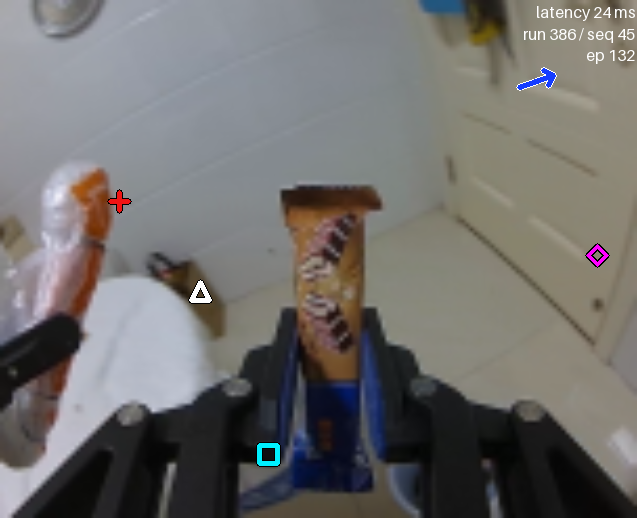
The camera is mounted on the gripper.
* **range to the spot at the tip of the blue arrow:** 565 millimetres
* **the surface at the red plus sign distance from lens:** 1137 millimetres
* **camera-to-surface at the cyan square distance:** 67 millimetres
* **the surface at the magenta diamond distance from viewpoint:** 677 millimetres
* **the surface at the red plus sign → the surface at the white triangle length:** 458 millimetres
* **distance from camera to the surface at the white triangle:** 1291 millimetres
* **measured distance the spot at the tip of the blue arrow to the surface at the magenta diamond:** 448 millimetres
